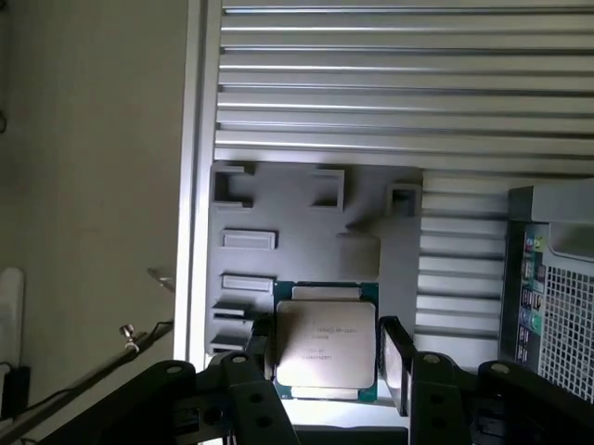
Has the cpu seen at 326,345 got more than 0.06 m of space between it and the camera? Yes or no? yes
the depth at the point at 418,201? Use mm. 317 mm, roughly.
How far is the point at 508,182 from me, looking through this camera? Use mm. It's roughly 348 mm from the lens.
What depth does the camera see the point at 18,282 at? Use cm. The depth is 125.2 cm.
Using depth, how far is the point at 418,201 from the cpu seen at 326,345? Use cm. That's roughly 21.1 cm.
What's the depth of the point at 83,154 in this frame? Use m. Depth: 1.240 m.
